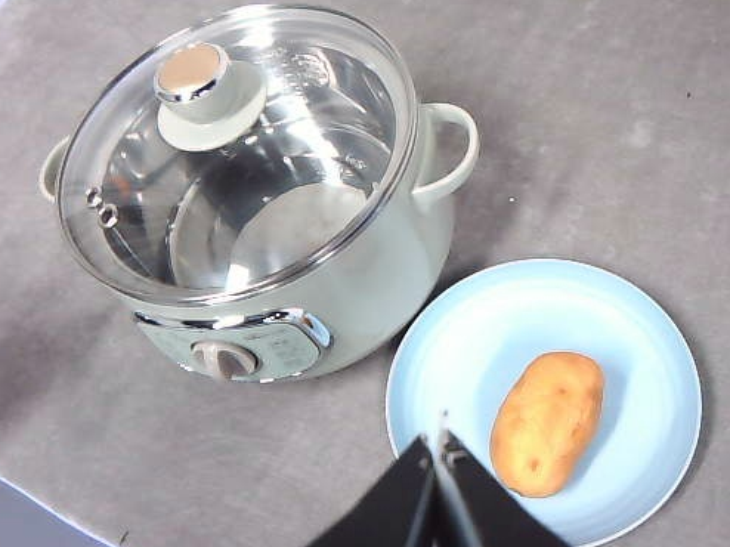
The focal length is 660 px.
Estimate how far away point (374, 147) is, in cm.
50.0
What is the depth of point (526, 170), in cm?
54.4
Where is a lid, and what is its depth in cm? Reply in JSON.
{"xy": [194, 223], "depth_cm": 51.3}
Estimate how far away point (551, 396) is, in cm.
39.5
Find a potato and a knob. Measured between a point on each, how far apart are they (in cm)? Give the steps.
Potato: pixel (548, 416), depth ~ 39.1 cm
Knob: pixel (226, 361), depth ~ 41.1 cm
Offset in the image plane ~ 19.8 cm
Depth offset = 41.1 - 39.1 = 2.0 cm
Total distance = sqrt(offset in the image plane**2 + depth offset**2) = sqrt(19.8**2 + 2.0**2) = 19.9 cm
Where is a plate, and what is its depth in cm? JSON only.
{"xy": [512, 312], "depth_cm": 48.0}
